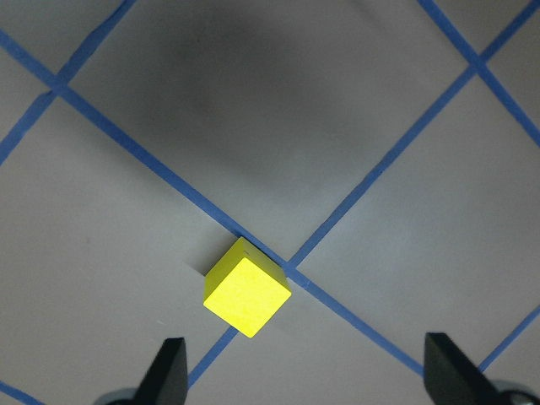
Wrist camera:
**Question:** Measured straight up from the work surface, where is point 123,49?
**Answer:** 0 millimetres

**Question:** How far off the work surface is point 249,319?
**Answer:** 52 millimetres

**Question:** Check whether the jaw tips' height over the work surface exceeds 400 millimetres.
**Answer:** no

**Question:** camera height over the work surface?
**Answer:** 323 millimetres

